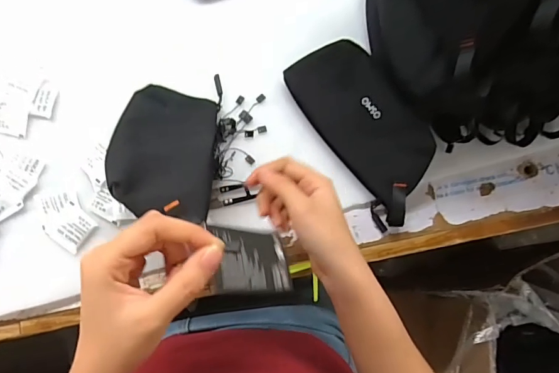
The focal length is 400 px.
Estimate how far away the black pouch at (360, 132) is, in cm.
45.1
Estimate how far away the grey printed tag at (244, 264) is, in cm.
30.9
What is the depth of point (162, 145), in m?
0.376
